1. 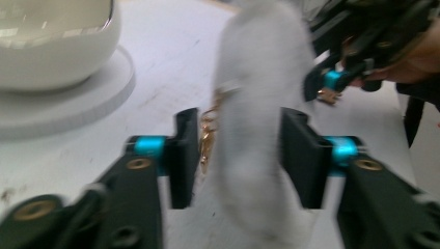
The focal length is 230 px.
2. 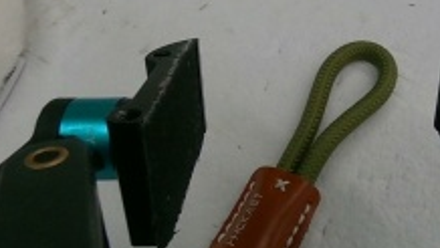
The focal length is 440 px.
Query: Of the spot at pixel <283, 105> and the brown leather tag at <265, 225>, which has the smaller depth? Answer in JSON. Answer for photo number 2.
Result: {"answer": "brown leather tag at <265, 225>"}
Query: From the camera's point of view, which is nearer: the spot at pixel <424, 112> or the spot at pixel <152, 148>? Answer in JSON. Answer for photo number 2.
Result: {"answer": "spot at pixel <152, 148>"}
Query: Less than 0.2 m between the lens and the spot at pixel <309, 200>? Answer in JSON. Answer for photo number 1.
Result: {"answer": true}
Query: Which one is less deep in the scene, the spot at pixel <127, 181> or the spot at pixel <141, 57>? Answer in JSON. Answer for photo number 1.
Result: {"answer": "spot at pixel <127, 181>"}
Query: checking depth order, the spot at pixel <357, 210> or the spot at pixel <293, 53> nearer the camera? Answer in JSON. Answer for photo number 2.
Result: {"answer": "spot at pixel <357, 210>"}
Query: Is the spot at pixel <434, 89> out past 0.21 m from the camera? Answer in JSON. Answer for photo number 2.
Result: {"answer": false}
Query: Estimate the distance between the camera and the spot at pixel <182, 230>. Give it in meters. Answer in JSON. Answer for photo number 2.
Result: {"answer_m": 0.145}
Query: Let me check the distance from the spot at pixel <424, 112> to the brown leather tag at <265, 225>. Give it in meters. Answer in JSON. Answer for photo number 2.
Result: {"answer_m": 0.073}
